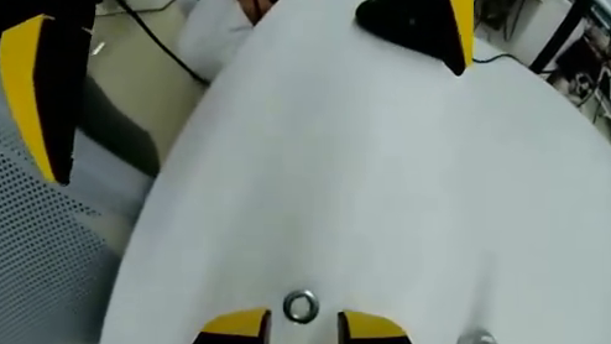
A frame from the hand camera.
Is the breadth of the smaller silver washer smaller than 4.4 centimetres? yes
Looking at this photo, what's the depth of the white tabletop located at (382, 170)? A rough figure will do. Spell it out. sixteen centimetres
